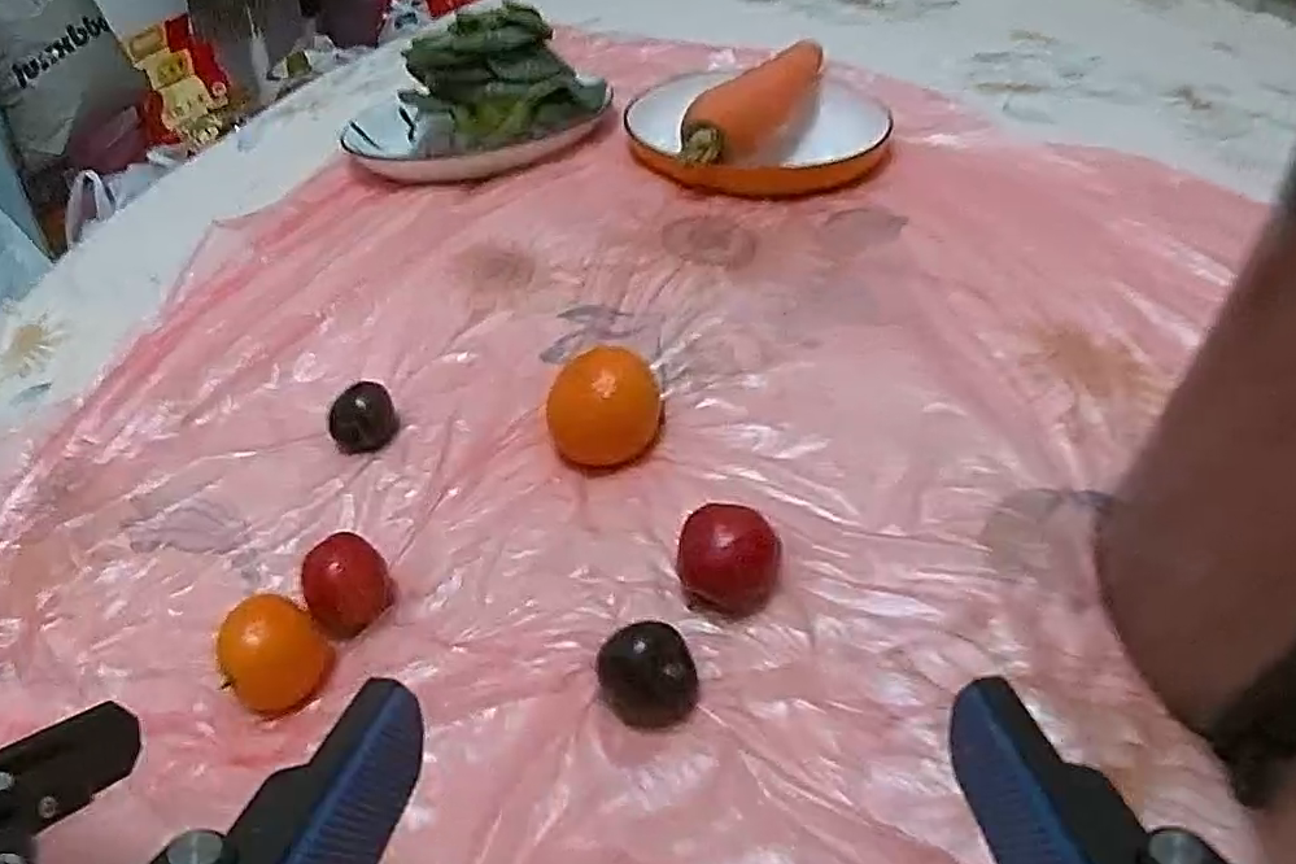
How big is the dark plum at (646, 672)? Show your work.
Actual size ≈ 3.2 cm
Endpoints: (634, 623), (661, 731)
Size in pixels = √((661 − 634)² + (731 − 623)²) = 111 px
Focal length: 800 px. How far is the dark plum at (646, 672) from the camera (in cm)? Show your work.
Depth = focal length × actual size / size in pixels = 800 × 3.2 / 111 = 23.1 cm
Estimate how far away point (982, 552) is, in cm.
25.8
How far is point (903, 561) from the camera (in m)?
0.26
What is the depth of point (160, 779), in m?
0.20
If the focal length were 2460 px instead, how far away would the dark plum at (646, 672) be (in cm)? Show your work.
Depth = focal length × actual size / size in pixels = 2460 × 3.2 / 111 = 70.9 cm
